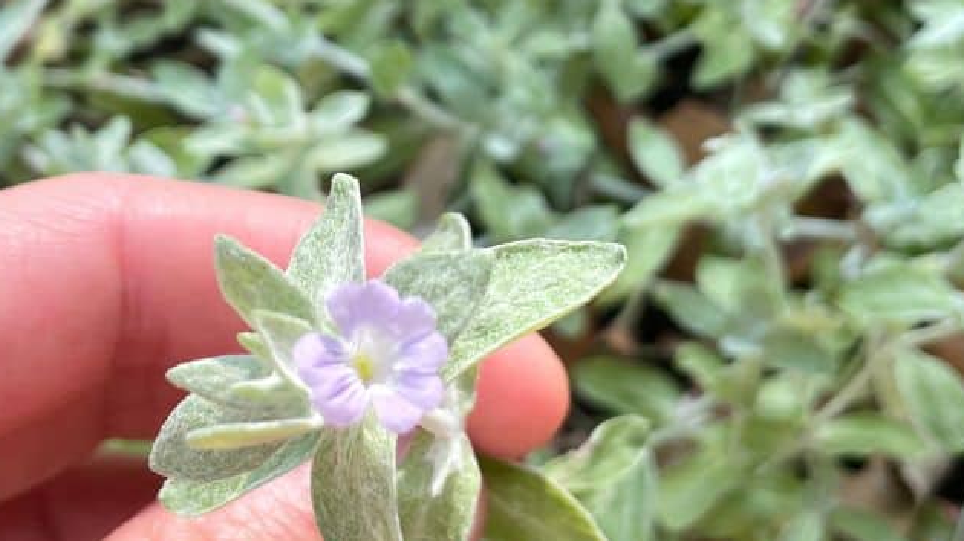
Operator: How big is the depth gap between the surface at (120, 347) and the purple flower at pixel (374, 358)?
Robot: 8.2 cm.
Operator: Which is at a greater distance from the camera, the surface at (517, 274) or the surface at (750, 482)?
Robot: The surface at (750, 482).
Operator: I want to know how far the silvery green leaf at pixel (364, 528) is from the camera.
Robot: 19.8 cm.
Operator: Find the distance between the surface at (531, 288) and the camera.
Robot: 20.3 cm.
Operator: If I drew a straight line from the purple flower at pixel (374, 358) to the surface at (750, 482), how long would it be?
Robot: 10.9 cm.
